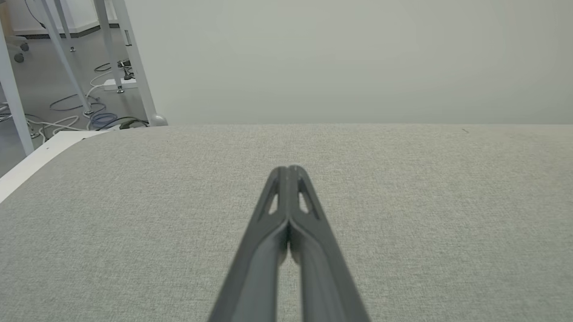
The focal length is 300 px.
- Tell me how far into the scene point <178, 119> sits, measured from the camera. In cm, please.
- 77.4 centimetres
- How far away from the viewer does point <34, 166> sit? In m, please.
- 0.733 metres
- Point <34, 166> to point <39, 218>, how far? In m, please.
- 0.573 metres
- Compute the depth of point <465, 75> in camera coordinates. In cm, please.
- 63.7 centimetres
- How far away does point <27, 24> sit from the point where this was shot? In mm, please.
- 2554 millimetres
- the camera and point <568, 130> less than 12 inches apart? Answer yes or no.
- No
